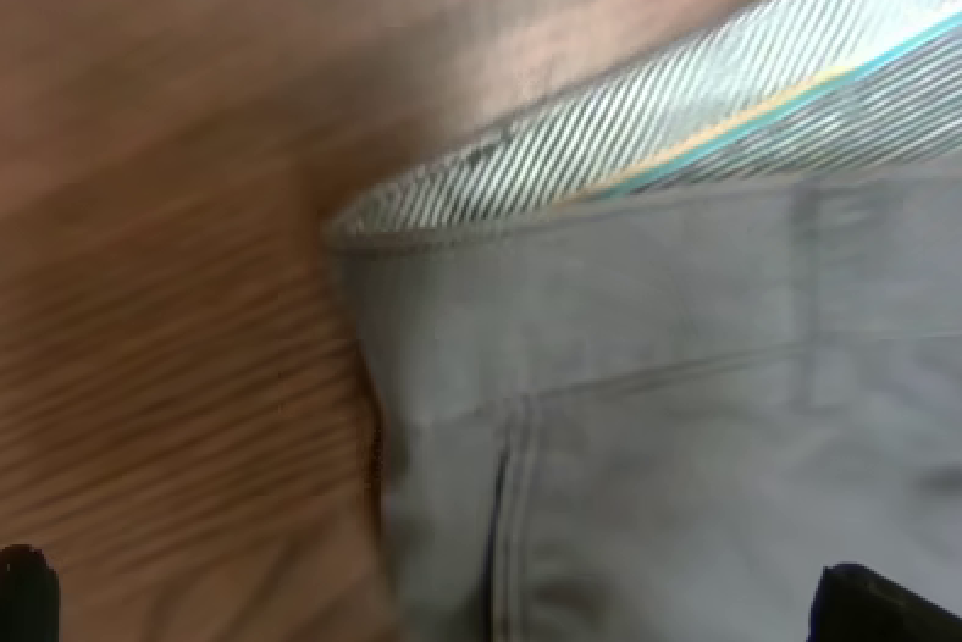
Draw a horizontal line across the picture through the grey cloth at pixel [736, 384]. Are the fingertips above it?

No.

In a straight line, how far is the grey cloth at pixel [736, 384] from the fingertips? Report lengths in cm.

10.6cm.

